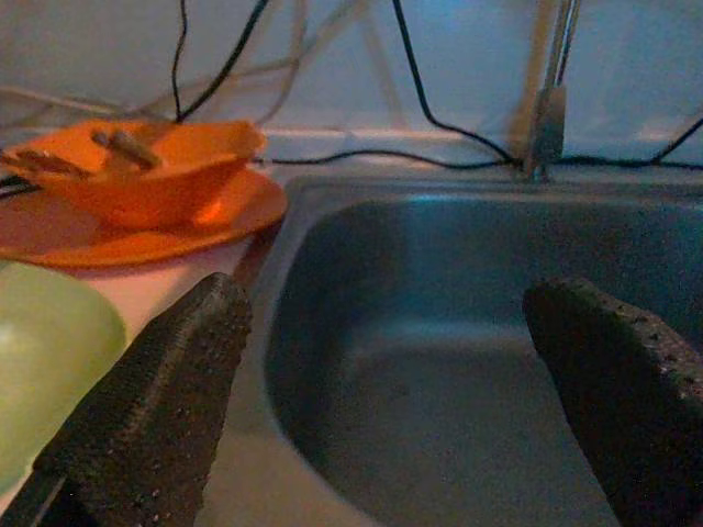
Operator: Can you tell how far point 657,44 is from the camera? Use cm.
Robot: about 44 centimetres
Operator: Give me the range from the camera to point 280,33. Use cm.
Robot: about 44 centimetres
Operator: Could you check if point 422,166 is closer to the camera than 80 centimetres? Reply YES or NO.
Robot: YES
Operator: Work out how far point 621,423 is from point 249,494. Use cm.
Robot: about 12 centimetres
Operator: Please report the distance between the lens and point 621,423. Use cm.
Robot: about 7 centimetres
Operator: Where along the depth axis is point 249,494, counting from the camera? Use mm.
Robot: about 147 millimetres
